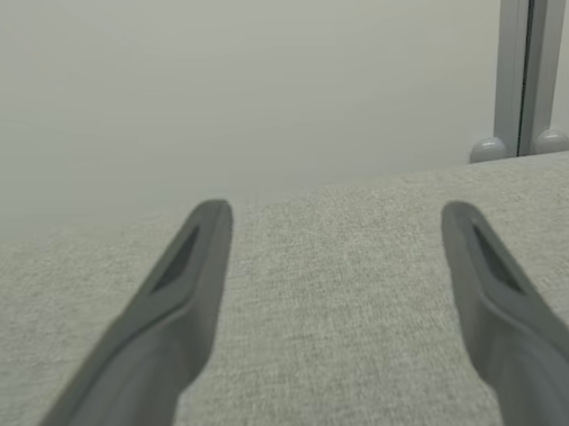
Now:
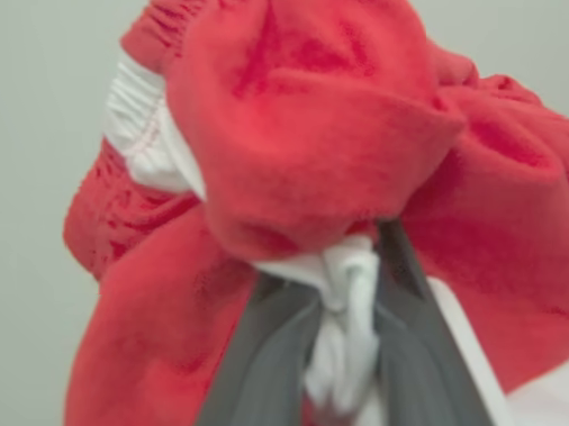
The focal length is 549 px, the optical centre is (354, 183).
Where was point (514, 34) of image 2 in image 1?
out of view
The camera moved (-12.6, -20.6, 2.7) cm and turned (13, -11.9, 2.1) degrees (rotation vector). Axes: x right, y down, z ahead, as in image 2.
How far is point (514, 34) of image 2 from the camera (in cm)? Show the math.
Same point in image 1: out of view, so can't triangulate
Depth by eye ≈ 42.0 cm
